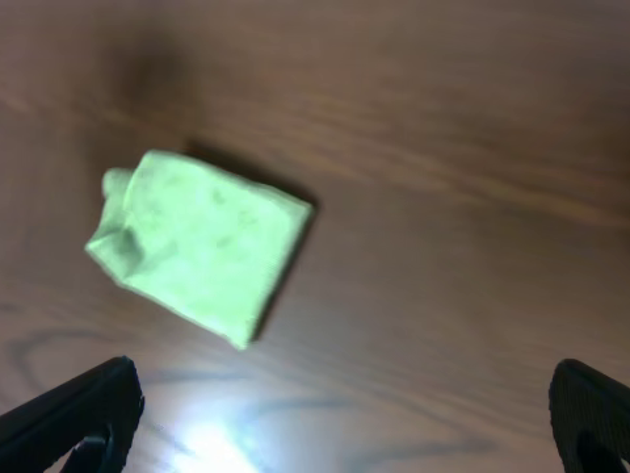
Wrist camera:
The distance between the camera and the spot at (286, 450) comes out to 33 cm.
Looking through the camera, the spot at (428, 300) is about 34 cm away.
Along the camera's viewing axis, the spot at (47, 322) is 39 cm out.
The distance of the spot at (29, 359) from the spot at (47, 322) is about 3 cm.
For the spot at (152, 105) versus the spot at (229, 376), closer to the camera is the spot at (229, 376).
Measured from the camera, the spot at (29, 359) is 38 cm away.
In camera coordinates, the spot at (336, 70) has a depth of 40 cm.
